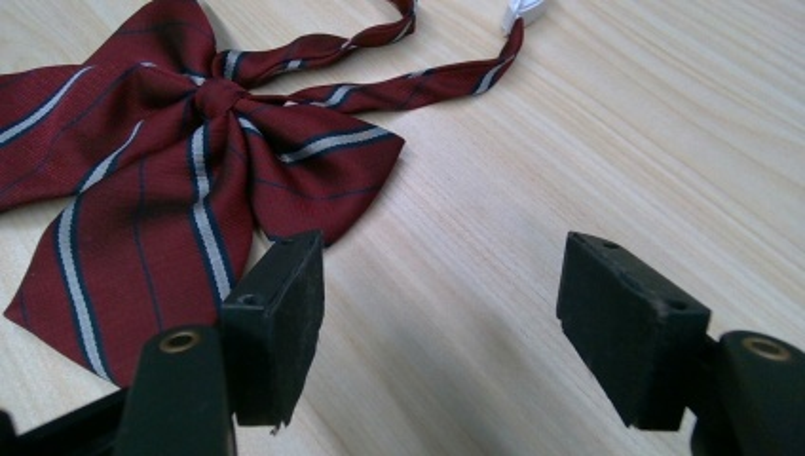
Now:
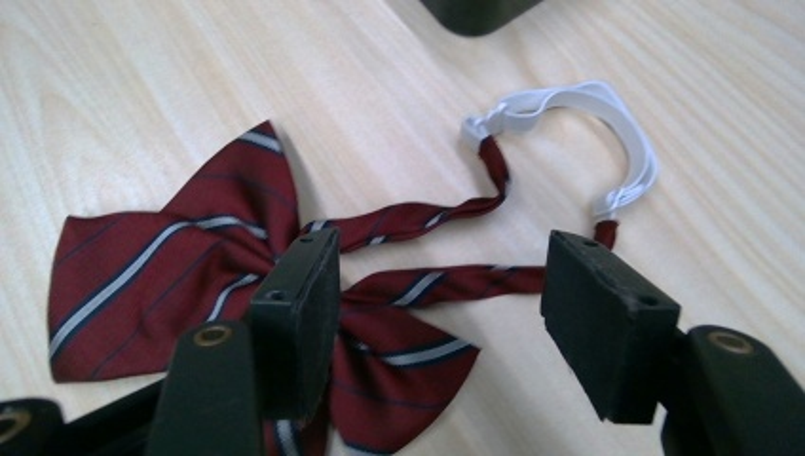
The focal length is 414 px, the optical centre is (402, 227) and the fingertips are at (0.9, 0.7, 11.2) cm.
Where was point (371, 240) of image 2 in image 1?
[288, 63]
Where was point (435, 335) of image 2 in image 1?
[354, 123]
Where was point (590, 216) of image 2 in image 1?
[500, 36]
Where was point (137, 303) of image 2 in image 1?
[45, 136]
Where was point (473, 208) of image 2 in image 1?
[379, 33]
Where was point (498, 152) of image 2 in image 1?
out of view
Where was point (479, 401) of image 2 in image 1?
[414, 196]
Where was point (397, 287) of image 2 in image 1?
[317, 98]
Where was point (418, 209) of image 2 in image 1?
[327, 39]
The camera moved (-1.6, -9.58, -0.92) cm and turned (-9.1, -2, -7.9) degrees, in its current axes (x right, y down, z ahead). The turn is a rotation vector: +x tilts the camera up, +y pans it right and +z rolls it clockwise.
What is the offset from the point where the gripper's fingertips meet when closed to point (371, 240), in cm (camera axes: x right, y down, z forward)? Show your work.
Same point in image 1: (288, 63)
Lens distortion: small
With the camera's turn undone = (288, 63) rotated by (9.1, 2, 7.9) degrees = (325, -32)
Shift in y = -32 − 240 = -272 px
Pixels from centre = -32 − 227 = -259 px
Depth = (focal length × move down − pixels from centre × move ahead) / shift = (414 × (-9.58) − (-259) × (-0.92)) / (-272) = (-3966.12 − 238.28) / (-272) = -4204.4 / (-272) = 15.5 cm
Right of the camera = (x − centre x) × depth / focal length = (371 − 402) × 15.5 / 414 = -1.2 cm
Down from the camera = (y − centre y) × depth / focal length = (240 − 227) × 15.5 / 414 = 0.5 cm
From the fingertips = (right, down, depth) − fingertips = (-1.2, 0.5, 15.5) − (0.9, 0.7, 11.2) = (-2.1, -0.2, 4.3) cm
Would the fingertips close on that exact spot? no
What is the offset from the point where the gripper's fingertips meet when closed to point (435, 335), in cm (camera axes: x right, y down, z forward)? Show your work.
Same point in image 1: (354, 123)
Lens distortion: small
With the camera's turn undone = (354, 123) rotated by (9.1, 2, 7.9) degrees = (387, 45)
Shift in y = 45 − 335 = -290 px
Pixels from centre = 45 − 227 = -182 px
Depth = (focal length × move down − pixels from centre × move ahead) / shift = (414 × (-9.58) − (-182) × (-0.92)) / (-290) = (-3966.12 − 167.44) / (-290) = -4133.56 / (-290) = 14.3 cm
Right of the camera = (x − centre x) × depth / focal length = (435 − 402) × 14.3 / 414 = 1.1 cm
Down from the camera = (y − centre y) × depth / focal length = (335 − 227) × 14.3 / 414 = 3.7 cm
From the fingertips = (right, down, depth) − fingertips = (1.1, 3.7, 14.3) − (0.9, 0.7, 11.2) = (0.2, 3.0, 3.1) cm
Would the fingertips close on that exact spot? no
